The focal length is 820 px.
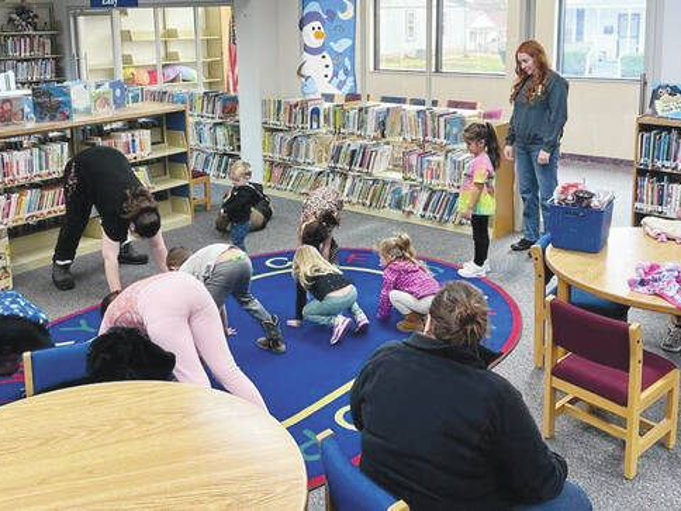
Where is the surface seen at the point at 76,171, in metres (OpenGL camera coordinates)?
(-2.01, 0.64, -6.35)

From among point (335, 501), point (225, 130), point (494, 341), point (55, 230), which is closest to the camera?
point (335, 501)

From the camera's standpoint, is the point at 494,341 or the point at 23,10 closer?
the point at 494,341

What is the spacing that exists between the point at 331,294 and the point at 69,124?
3198 millimetres

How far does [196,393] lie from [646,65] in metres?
5.29

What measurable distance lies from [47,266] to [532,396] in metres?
4.62

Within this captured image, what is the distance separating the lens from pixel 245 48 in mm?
9482

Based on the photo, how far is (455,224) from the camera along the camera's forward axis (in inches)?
317

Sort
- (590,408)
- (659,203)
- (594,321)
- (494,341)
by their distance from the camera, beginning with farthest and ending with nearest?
1. (659,203)
2. (494,341)
3. (590,408)
4. (594,321)

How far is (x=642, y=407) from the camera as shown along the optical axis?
3.74m

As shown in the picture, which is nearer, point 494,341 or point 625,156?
point 494,341

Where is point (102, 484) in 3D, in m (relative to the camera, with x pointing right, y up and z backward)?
(-0.70, -0.68, -2.46)

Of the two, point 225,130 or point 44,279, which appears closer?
point 44,279

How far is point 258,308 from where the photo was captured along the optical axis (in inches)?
206

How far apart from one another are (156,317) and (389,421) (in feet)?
5.29

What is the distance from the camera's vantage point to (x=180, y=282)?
3.88 metres

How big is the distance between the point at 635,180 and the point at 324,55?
12.7 feet

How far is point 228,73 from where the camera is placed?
13.6m

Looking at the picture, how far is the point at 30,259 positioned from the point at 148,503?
5441mm

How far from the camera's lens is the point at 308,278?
17.7 feet

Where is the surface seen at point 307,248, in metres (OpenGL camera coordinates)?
(-0.22, 0.05, -5.46)

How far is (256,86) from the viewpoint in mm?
9501

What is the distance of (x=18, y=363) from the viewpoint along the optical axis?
4.43 metres
